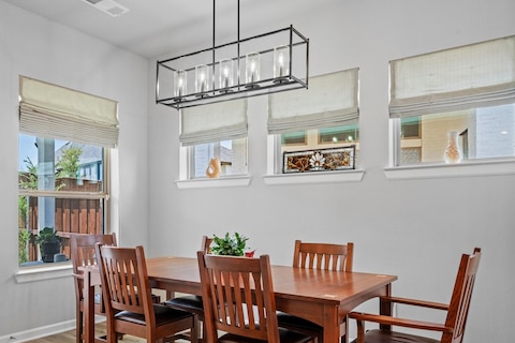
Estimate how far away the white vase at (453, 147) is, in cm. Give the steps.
Edges: (452, 130), (452, 163)
Actual size ≈ 25.4 cm
Size in pixels = 163 - 130 = 33 px
Focal length ≈ 440 px
Distance from the camera = focal length × actual size / size in pixels = 440 × 25.4 / 33 = 338.7 cm
